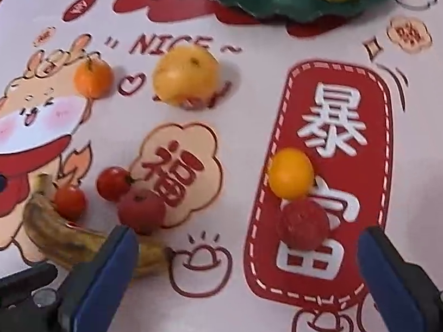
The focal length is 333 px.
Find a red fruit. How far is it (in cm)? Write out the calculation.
Position in the image: (303, 222)
Endpoints: (301, 199), (308, 251)
Apparent size = √((308 - 301)² + (251 - 199)²) = 52 px
True size ≈ 3.4 cm
Distance from the camera = focal length × true size / apparent size = 333 × 3.4 / 52 = 21.8 cm
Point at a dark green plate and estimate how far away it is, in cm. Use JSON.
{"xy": [289, 5], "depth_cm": 33.3}
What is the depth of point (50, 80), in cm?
34.0
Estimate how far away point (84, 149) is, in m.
0.279
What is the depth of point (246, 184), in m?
0.242
